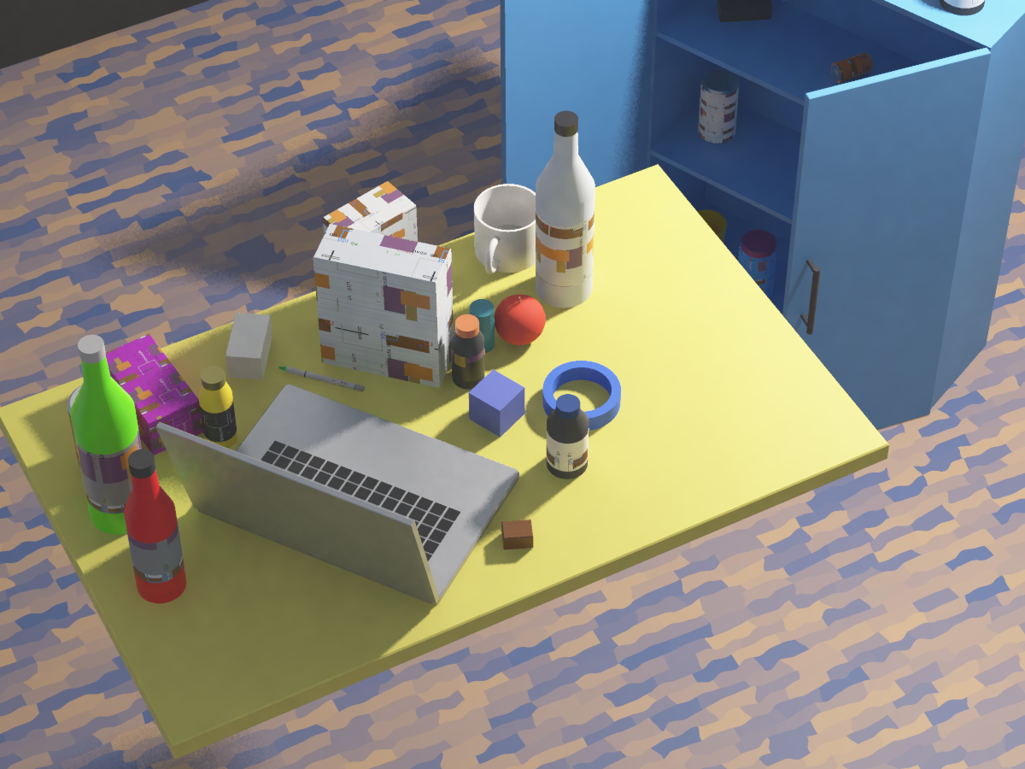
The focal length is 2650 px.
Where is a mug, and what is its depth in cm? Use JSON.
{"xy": [505, 228], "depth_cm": 360.4}
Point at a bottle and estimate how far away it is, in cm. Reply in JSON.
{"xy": [467, 353], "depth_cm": 336.1}
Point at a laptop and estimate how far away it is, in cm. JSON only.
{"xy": [356, 467], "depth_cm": 330.7}
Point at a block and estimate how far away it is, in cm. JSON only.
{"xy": [517, 534], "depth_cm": 322.0}
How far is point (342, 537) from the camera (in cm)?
312.2
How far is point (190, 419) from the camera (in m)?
3.332
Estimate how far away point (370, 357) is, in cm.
340.7
